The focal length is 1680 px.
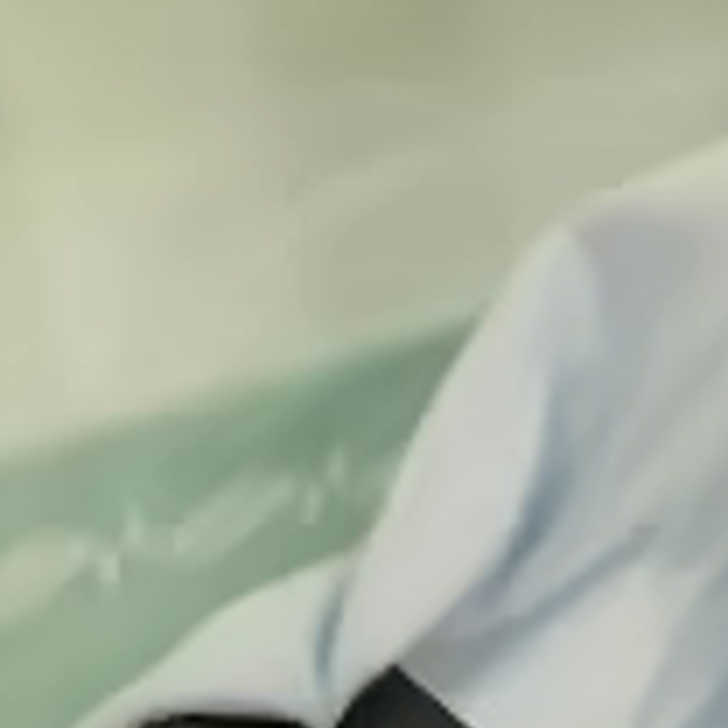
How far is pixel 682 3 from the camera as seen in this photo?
0.282 metres

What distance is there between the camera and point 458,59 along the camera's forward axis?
0.887 feet

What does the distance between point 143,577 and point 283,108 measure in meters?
0.077

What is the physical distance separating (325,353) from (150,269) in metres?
0.032

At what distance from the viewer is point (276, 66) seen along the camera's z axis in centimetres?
26.1

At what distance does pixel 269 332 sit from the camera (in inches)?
10.50

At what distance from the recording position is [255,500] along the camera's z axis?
269 millimetres

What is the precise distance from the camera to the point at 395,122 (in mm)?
269

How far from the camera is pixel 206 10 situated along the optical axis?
25.6 centimetres

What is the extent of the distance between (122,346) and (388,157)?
0.052 meters

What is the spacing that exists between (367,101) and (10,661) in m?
0.104

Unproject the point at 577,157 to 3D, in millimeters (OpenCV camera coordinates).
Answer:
(35, -34, 279)

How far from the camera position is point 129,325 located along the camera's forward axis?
0.259 meters

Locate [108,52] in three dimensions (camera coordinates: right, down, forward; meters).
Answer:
(-0.038, -0.046, 0.252)

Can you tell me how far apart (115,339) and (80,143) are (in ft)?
0.099

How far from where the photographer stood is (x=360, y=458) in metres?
0.274

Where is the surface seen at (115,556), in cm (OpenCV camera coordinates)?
(-3.9, 3.0, 26.3)
